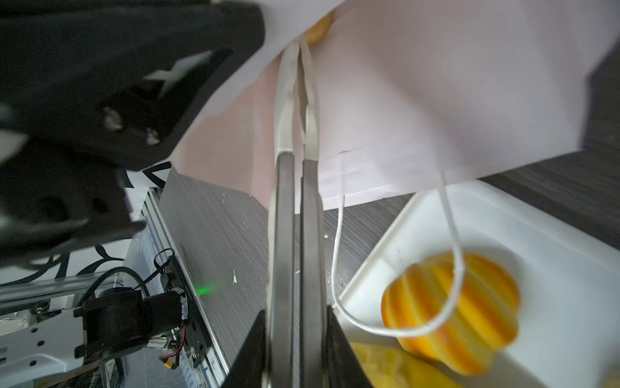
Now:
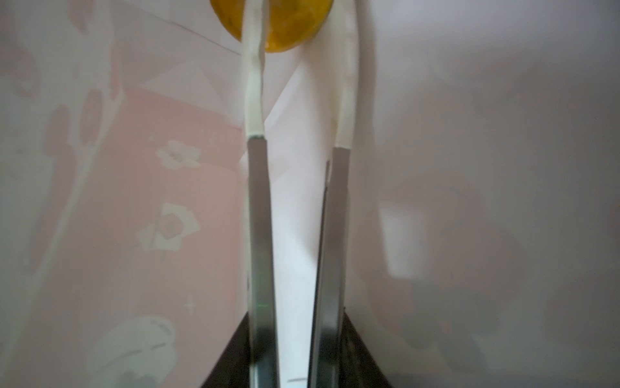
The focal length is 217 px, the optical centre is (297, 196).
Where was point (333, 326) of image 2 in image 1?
moved
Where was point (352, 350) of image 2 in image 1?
on the gripper
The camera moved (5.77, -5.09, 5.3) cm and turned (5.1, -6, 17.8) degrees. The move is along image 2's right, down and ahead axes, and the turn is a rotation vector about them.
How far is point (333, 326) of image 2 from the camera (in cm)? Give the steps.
Match in image 1: it moved, so can't triangulate
Estimated depth ~ 7.6 cm
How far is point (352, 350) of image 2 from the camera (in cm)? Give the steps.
Match in image 1: it moves with the camera, so can't triangulate
Estimated depth ~ 6.8 cm
